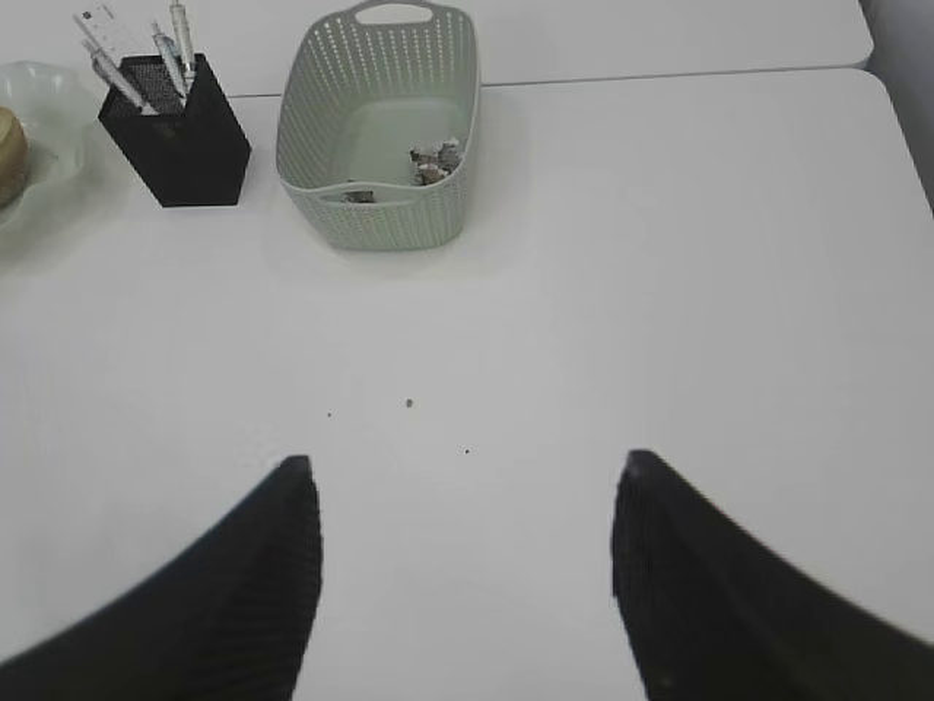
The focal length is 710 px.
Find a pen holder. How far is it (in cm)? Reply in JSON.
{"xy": [190, 152], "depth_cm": 59.2}
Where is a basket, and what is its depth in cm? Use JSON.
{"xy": [374, 91], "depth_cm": 68.7}
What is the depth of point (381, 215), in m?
0.55
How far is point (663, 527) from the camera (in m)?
0.09
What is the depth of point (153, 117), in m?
0.56
